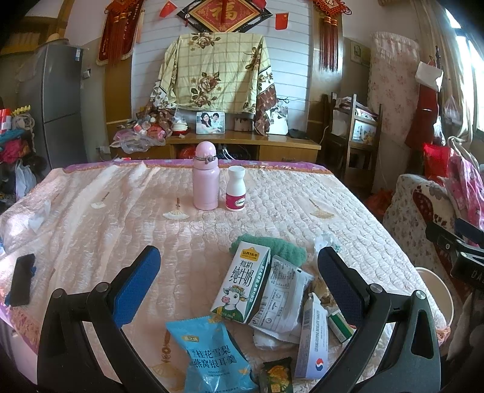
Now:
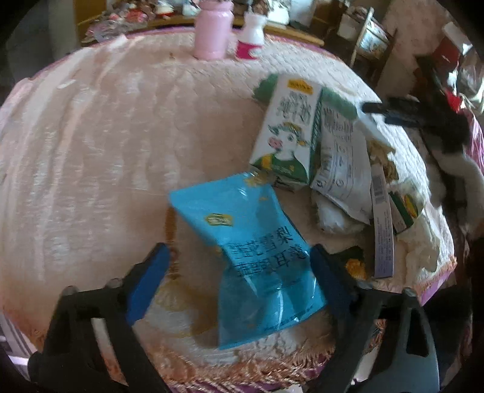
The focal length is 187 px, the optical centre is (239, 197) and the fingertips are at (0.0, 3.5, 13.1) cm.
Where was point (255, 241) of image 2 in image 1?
[210, 350]
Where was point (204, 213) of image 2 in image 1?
[183, 334]
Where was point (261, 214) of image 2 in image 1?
[215, 337]
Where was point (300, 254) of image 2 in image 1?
[233, 360]
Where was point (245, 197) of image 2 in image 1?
[207, 328]
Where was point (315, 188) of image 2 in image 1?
[250, 324]
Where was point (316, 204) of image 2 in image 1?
[254, 332]
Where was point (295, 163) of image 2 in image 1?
[236, 311]
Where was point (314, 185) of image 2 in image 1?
[251, 322]
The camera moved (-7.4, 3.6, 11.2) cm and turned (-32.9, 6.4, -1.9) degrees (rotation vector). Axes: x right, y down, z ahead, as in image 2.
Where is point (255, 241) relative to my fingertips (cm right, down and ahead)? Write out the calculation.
In image 1: (210, 350)
Lens distortion: too large to triangulate
Depth by eye: about 11.9 cm
Right of the camera = (x - centre x) * depth / focal length = (255 - 239) * 11.9 / 187 = 1.0 cm
Down from the camera = (y - centre y) * depth / focal length = (241 - 197) * 11.9 / 187 = 2.8 cm
Offset = (right, down, depth) - fingertips = (1.0, 2.8, 11.9) - (0.0, 3.5, 13.1) = (1.0, -0.7, -1.2) cm
Between the fingers? yes
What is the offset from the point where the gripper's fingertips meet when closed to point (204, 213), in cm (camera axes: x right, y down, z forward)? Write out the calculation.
In image 1: (183, 334)
Lens distortion: too large to triangulate
Depth by eye: about 11.5 cm
Right of the camera = (x - centre x) * depth / focal length = (204 - 239) * 11.5 / 187 = -2.2 cm
Down from the camera = (y - centre y) * depth / focal length = (213 - 197) * 11.5 / 187 = 1.0 cm
Offset = (right, down, depth) - fingertips = (-2.2, 1.0, 11.5) - (0.0, 3.5, 13.1) = (-2.2, -2.5, -1.6) cm
Between the fingers? no
